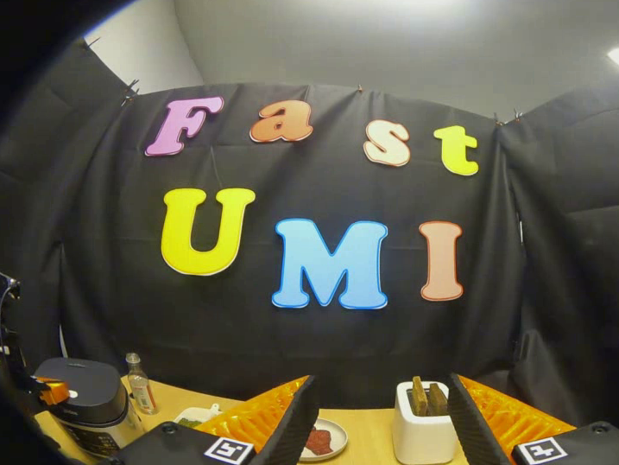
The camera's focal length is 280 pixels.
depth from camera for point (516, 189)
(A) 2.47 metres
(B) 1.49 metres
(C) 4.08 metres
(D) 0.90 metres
D
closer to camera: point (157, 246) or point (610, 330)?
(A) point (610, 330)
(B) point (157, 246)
A
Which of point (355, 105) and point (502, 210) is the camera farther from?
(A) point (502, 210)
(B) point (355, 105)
B
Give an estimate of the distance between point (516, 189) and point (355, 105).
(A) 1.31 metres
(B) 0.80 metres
B
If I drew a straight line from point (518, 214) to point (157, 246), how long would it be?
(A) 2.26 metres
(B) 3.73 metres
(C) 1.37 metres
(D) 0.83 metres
C
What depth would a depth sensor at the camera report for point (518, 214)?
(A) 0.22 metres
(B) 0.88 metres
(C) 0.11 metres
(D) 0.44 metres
B
